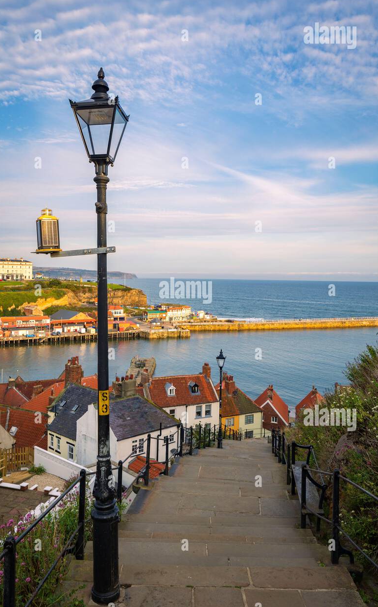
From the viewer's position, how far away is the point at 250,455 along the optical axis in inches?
483

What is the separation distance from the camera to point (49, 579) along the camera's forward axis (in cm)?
397

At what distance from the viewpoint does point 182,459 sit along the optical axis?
1063cm

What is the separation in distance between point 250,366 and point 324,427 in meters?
63.2

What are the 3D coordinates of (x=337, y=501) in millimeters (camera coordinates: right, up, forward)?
(1660, -2227, 4557)

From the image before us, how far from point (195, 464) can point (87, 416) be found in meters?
13.5

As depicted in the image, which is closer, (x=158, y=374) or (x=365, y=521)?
(x=365, y=521)

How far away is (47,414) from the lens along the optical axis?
1188 inches

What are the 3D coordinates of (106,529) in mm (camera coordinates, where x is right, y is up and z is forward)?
(-820, -2245, 4012)

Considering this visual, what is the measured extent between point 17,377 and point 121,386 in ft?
96.5

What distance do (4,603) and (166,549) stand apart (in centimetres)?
231

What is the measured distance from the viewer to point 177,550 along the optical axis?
16.3 ft

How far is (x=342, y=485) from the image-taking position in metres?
6.24

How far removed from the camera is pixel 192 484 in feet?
26.9

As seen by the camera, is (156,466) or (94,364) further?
(94,364)

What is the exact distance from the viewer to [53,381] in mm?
44330

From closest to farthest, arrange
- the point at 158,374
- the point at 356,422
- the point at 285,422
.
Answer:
1. the point at 356,422
2. the point at 285,422
3. the point at 158,374

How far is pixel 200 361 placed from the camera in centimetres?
7826

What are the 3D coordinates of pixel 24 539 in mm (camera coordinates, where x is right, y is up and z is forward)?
(-1757, -2522, 4309)

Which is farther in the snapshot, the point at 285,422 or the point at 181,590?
the point at 285,422

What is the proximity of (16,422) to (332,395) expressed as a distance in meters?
25.4

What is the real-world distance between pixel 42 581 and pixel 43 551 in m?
0.61

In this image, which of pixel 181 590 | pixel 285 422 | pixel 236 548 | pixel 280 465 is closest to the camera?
pixel 181 590
